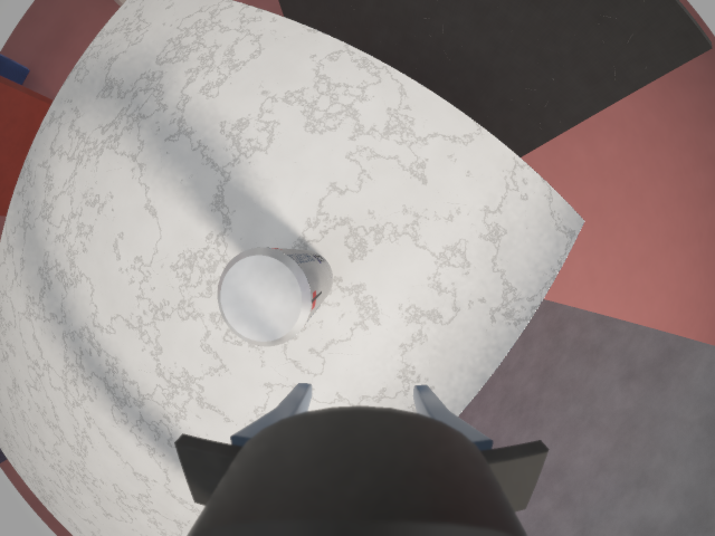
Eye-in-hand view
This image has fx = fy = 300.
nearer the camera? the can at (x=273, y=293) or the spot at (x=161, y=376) The can at (x=273, y=293).
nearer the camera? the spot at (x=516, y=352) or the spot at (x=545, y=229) The spot at (x=545, y=229).
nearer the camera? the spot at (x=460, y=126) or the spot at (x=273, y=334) The spot at (x=273, y=334).
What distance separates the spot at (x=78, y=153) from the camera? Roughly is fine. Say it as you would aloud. Twenty-eight centimetres.
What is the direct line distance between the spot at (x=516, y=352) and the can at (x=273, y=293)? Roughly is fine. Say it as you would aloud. Seventy-four centimetres.
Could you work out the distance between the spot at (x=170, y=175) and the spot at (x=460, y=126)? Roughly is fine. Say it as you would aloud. Thirty-one centimetres.
